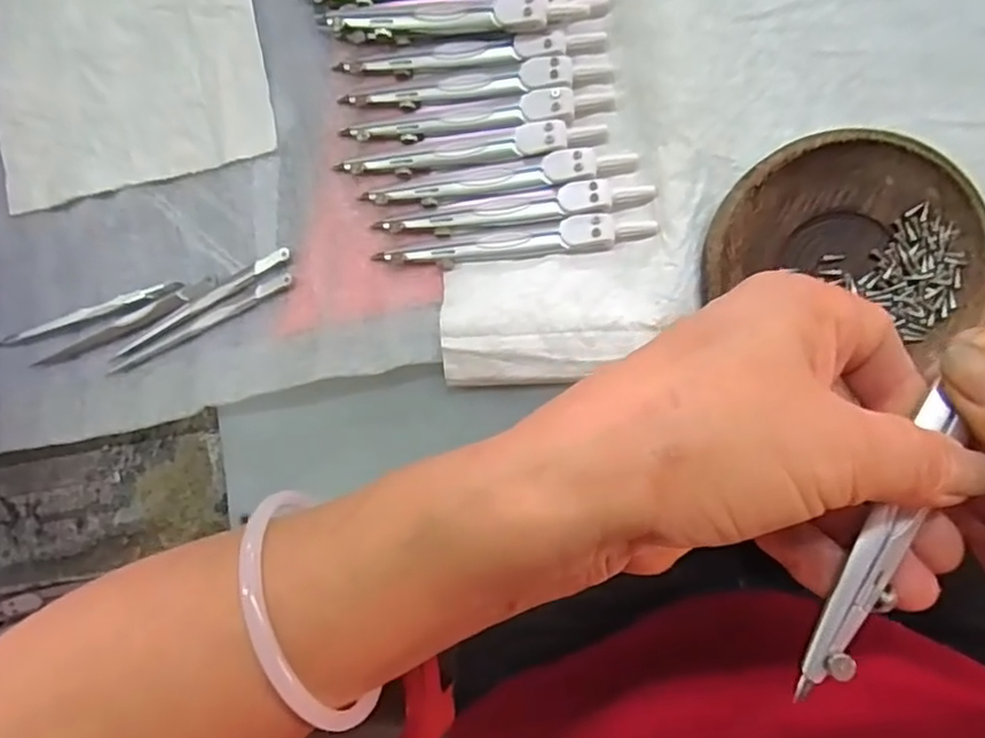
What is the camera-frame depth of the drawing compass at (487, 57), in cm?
31.8
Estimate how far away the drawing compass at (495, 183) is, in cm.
31.2
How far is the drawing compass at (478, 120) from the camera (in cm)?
31.6
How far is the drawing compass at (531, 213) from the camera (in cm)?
30.9
